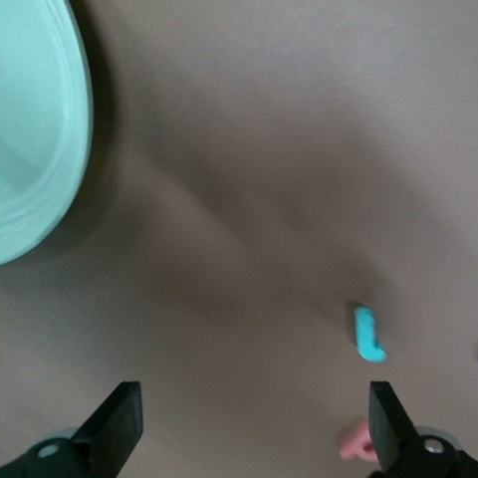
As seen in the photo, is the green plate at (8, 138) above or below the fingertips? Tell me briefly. In the photo, the green plate at (8, 138) is above the fingertips.
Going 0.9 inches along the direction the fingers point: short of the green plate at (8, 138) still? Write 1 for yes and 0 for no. 1
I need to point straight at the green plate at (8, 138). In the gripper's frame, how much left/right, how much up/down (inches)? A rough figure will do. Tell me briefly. It's 5 inches to the left and 4 inches up.
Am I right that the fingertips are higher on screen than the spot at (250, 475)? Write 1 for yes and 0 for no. 1.
